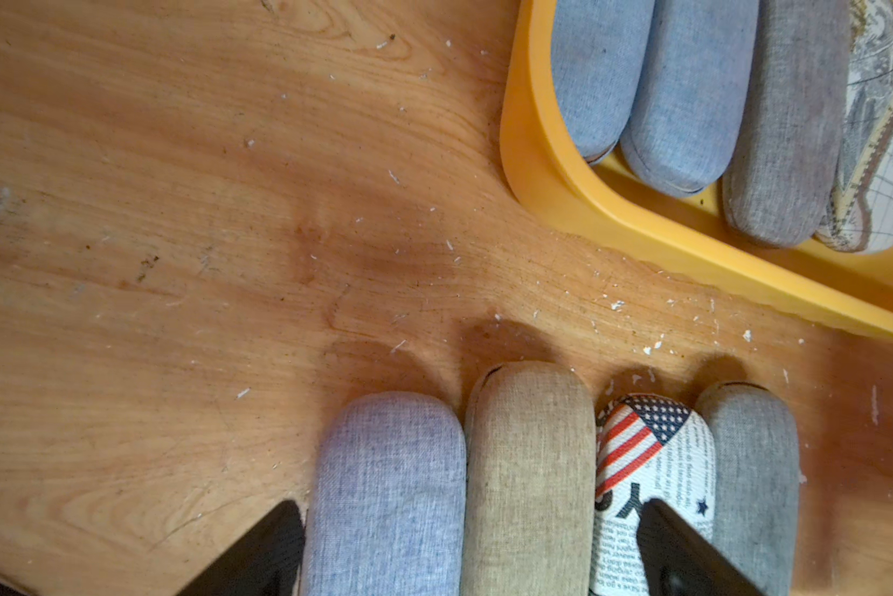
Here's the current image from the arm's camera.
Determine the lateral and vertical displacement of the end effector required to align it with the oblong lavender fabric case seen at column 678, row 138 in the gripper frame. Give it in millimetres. 103mm to the right / 80mm up.
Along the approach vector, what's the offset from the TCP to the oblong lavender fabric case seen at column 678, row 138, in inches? 5.1in.
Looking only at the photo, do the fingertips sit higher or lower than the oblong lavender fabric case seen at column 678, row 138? Lower.
